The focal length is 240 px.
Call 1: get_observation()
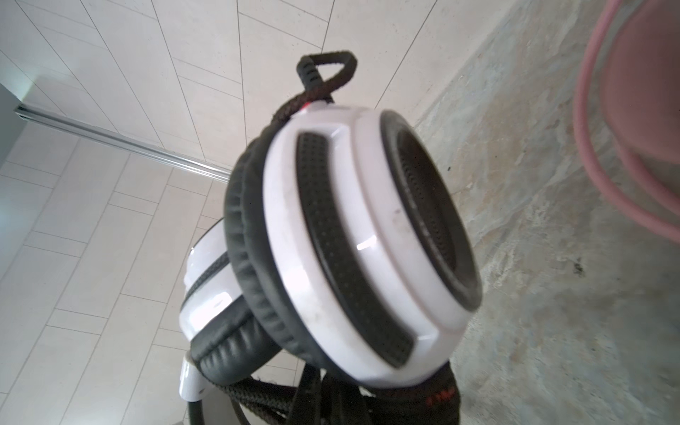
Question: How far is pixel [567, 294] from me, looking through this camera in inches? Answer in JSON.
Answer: {"estimate_in": 6.0}

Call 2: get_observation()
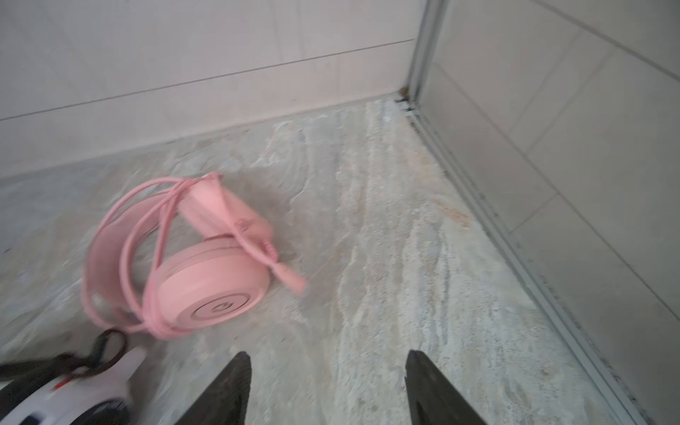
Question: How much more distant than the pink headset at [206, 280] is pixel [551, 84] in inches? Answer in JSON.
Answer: {"estimate_in": 2.7}

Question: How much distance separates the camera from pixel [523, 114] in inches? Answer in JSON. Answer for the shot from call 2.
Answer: {"estimate_in": 12.0}

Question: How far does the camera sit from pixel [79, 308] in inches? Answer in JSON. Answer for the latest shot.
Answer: {"estimate_in": 11.3}

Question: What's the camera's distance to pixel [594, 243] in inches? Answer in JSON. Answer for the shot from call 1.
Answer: {"estimate_in": 5.8}

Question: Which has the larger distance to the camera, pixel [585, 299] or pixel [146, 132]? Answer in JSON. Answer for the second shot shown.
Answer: {"estimate": "pixel [146, 132]"}

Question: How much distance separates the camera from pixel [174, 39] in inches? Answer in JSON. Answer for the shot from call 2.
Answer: {"estimate_in": 13.4}

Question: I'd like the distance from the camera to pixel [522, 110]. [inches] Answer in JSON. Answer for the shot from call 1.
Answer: {"estimate_in": 8.7}

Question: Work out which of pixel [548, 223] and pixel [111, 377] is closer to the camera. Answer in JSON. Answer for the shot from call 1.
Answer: {"estimate": "pixel [548, 223]"}

